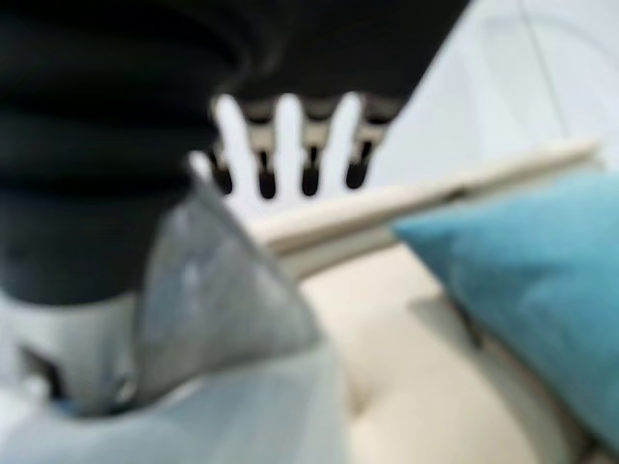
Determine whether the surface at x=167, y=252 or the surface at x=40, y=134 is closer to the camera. surface at x=40, y=134
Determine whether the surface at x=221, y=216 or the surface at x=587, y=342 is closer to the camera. surface at x=221, y=216
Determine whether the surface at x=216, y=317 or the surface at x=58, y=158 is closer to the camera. surface at x=58, y=158
